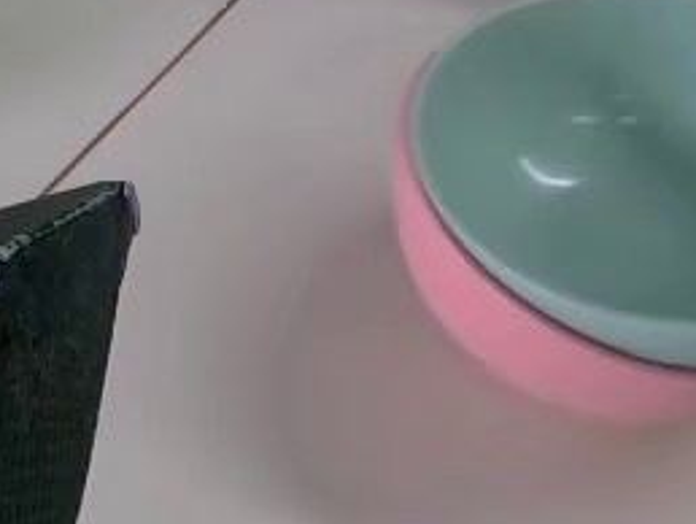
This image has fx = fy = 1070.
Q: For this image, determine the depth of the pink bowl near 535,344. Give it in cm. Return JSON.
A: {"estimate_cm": 25}
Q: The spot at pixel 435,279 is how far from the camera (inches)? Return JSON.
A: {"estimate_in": 10}
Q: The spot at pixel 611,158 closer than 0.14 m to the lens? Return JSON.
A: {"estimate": false}
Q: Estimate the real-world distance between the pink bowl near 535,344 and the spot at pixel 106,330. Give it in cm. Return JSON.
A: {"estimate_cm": 16}
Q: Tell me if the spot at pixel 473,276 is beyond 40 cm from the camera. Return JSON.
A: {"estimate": false}
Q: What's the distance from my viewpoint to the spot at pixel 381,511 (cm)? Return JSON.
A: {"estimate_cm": 27}
